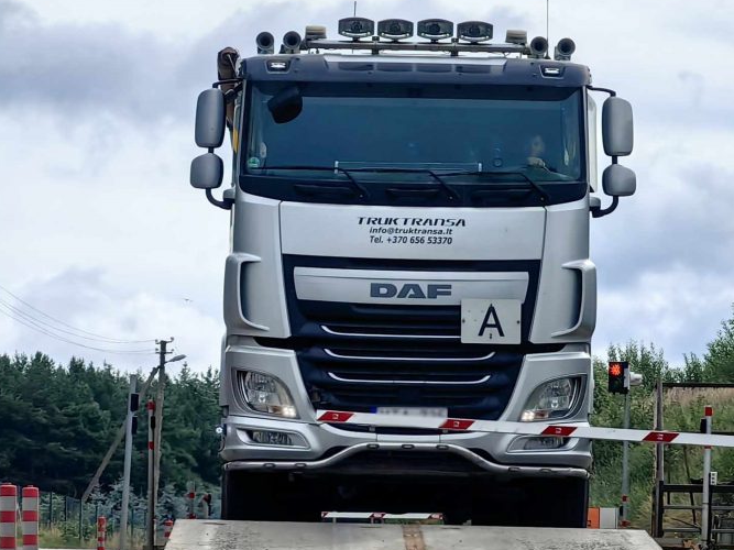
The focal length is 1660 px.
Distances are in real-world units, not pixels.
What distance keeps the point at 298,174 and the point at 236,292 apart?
100 centimetres

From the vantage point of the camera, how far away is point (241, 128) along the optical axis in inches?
504

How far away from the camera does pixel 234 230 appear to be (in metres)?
12.6

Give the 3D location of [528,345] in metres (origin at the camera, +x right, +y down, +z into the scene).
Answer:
(1.22, 0.54, 12.51)

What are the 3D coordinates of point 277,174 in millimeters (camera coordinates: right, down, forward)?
(-671, -758, 12527)

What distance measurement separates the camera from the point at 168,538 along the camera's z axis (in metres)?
11.9

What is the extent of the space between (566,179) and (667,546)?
11.5 ft

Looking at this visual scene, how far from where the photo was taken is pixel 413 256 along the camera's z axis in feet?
40.5

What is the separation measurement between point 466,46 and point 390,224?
224cm

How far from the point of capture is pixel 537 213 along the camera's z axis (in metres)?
12.5

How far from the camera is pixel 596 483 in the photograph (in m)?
39.8

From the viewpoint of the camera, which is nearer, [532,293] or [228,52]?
[532,293]

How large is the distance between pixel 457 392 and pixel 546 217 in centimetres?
147

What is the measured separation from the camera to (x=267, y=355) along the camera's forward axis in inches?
489

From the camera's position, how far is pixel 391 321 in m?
12.4

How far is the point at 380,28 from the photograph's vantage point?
14012 mm

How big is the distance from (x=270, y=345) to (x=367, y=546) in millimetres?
1692

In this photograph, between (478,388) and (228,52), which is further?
(228,52)

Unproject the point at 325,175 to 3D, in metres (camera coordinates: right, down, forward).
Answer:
(-0.31, -0.75, 12.50)

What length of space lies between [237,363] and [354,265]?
116 centimetres
